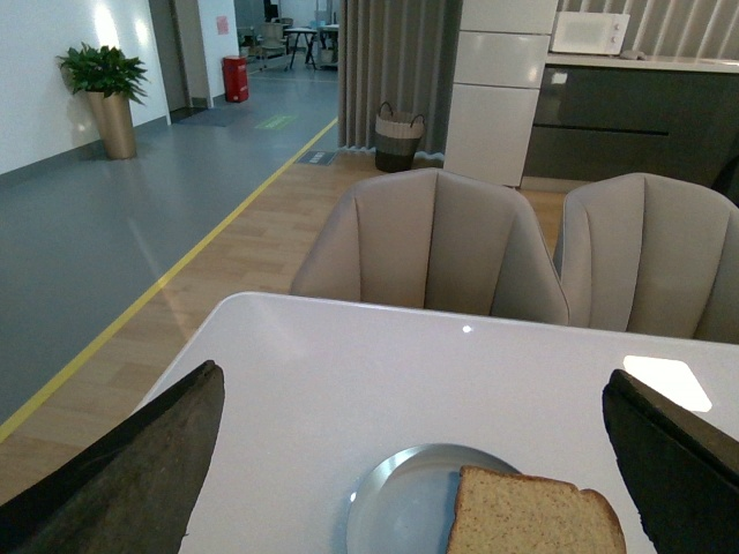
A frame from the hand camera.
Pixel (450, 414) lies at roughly 58.0 centimeters from the camera.
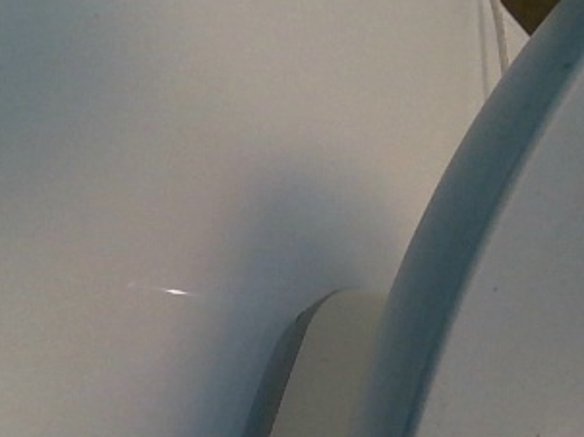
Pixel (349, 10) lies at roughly 51.7 centimeters from the camera.
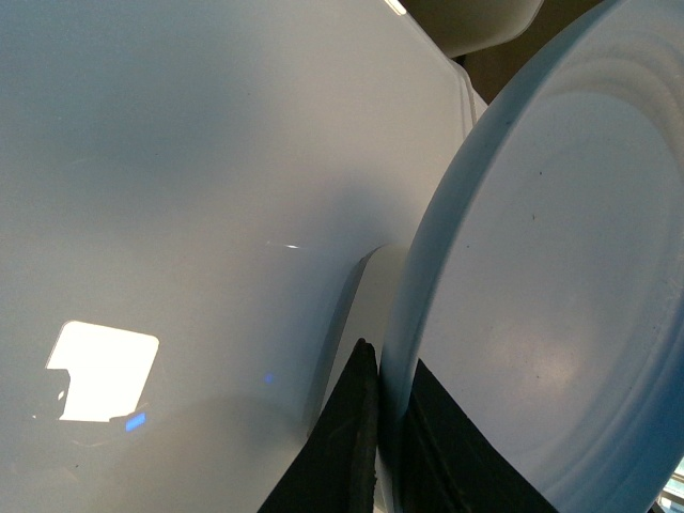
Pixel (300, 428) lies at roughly 43.0 centimeters from the camera.
